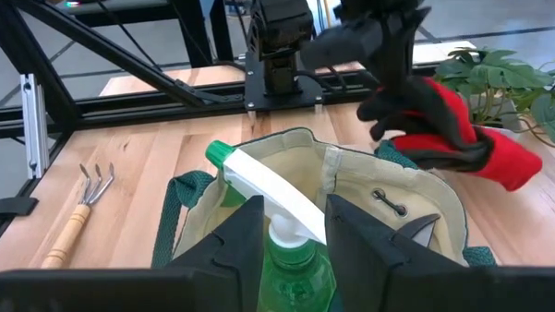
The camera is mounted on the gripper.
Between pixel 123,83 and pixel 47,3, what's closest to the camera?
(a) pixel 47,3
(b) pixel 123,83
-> (a)
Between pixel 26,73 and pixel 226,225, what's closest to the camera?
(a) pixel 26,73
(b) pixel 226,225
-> (b)
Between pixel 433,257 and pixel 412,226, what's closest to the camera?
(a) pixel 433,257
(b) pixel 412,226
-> (a)
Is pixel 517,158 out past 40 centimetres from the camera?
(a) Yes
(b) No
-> (b)
